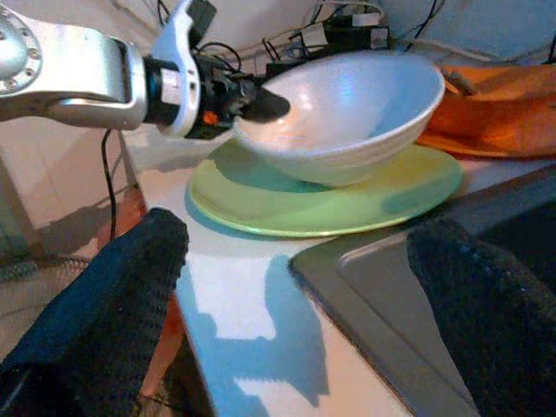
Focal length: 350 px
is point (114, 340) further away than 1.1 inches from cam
yes

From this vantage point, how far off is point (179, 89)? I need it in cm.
25.7

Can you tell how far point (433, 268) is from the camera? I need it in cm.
8.7

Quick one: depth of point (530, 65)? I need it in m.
0.459

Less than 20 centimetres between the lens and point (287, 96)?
no

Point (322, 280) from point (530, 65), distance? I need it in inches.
18.3

